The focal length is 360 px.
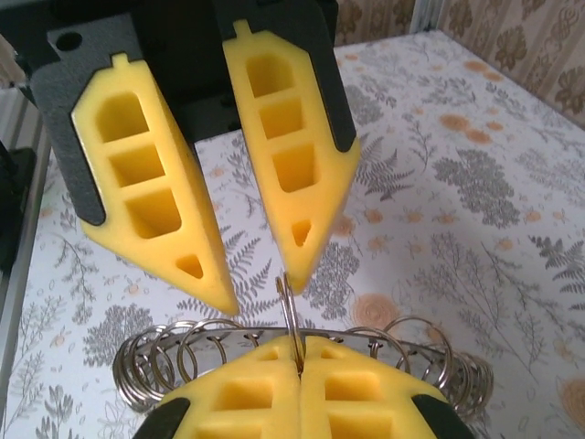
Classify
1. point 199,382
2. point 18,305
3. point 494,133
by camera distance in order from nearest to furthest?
point 199,382 < point 18,305 < point 494,133

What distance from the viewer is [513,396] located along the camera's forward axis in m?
0.27

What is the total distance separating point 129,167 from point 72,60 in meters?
0.03

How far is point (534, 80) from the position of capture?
0.58 meters

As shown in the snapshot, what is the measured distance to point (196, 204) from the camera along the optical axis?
0.08 m

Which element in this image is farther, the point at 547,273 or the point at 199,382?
the point at 547,273

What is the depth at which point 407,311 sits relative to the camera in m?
0.32

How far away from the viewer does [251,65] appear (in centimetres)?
8.9

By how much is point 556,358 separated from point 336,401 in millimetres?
322

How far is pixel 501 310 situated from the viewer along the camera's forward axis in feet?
1.05

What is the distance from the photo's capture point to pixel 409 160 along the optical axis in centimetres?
45.5

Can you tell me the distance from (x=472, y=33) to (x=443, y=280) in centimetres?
56.7

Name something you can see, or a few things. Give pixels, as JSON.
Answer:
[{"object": "silvery coiled-wire keyring", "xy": [184, 351]}]

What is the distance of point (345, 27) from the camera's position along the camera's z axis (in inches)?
28.72

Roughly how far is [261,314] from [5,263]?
0.27 m

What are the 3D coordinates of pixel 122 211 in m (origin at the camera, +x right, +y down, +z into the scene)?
(-0.040, -0.002, 0.081)

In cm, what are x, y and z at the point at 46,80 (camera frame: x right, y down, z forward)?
(-5.9, -3.3, 8.3)

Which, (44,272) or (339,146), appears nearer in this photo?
(339,146)
